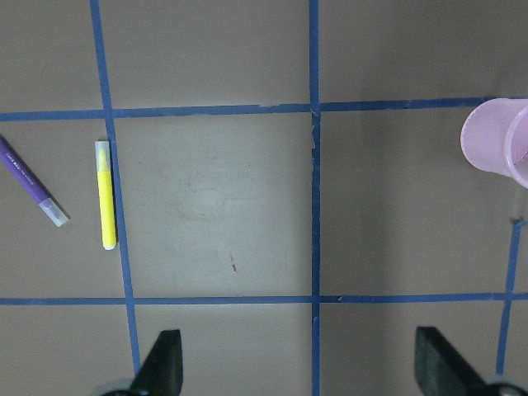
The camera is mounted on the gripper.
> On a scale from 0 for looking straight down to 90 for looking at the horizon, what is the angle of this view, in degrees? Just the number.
13
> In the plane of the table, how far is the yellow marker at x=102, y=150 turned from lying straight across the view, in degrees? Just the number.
90
